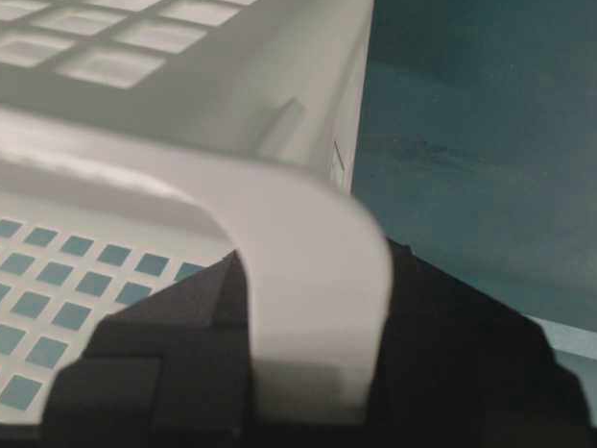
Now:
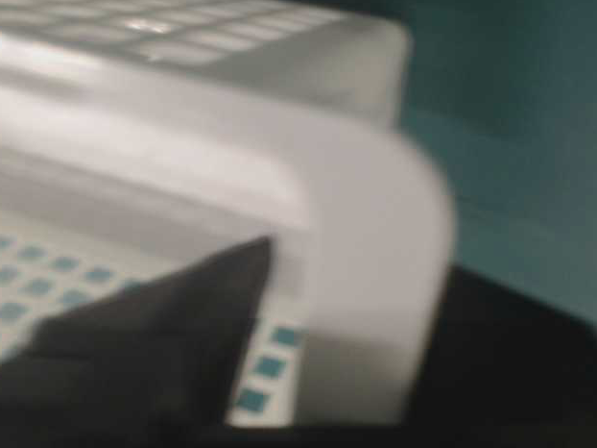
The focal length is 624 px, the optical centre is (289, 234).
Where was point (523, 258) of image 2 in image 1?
[514, 202]
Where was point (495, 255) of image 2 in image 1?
[487, 200]
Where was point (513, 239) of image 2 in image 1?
[505, 184]
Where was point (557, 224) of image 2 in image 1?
[546, 167]
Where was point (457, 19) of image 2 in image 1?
out of view
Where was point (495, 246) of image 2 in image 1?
[488, 192]
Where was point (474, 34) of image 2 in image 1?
out of view
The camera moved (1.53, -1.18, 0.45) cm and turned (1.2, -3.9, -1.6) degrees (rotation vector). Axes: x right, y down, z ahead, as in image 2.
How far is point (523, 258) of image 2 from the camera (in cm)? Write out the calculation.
In image 1: (514, 202)
Lens distortion: small
Corrected for the turn = (514, 202) rotated by (-1.2, 3.9, 1.6) degrees = (564, 221)
Parallax in x = 564 − 523 = 41 px
Pixels from centre = 564 − 289 = 275 px
Depth = (focal length × move right − pixels from centre × move ahead) ÷ parallax = (624 × 1.53 − 275 × 0.45) ÷ 41 = (954.72 − 123.75) ÷ 41 = 830.97 ÷ 41 = 20.3 cm
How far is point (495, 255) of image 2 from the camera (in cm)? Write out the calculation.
In image 1: (487, 200)
Lens distortion: small
Corrected for the turn = (487, 200) rotated by (-1.2, 3.9, 1.6) degrees = (535, 219)
Parallax in x = 535 − 495 = 40 px
Pixels from centre = 535 − 289 = 246 px
Depth = (focal length × move right − pixels from centre × move ahead) ÷ parallax = (624 × 1.53 − 246 × 0.45) ÷ 40 = (954.72 − 110.7) ÷ 40 = 844.02 ÷ 40 = 21.1 cm
